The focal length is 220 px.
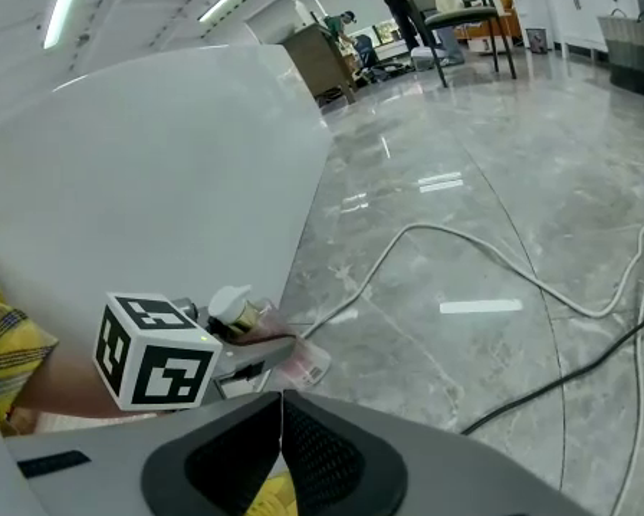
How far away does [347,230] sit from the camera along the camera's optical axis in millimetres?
567

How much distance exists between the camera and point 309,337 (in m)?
0.393

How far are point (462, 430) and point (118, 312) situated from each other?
1.238 feet

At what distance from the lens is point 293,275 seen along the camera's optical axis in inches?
21.05

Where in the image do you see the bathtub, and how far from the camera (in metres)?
[138, 174], 0.236 metres

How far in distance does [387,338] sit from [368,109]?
1544 mm

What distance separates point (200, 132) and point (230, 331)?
373mm

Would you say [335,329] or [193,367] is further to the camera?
[335,329]

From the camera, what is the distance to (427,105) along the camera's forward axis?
39.53 inches

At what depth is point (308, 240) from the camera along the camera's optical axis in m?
0.609

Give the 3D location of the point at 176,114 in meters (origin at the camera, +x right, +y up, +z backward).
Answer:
(-0.243, 0.266, -0.301)

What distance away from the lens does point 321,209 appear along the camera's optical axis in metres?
0.700

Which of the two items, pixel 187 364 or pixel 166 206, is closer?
pixel 187 364

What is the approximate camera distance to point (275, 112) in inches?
24.98

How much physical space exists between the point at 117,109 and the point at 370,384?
21.84 inches

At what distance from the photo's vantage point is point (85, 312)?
15.2 cm

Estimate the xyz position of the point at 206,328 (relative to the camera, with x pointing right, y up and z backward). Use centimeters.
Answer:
(-12.2, -7.4, -20.2)

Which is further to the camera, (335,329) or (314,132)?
(314,132)

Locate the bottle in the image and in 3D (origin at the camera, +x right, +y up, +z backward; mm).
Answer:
(233, 308), at (-89, -50, -202)
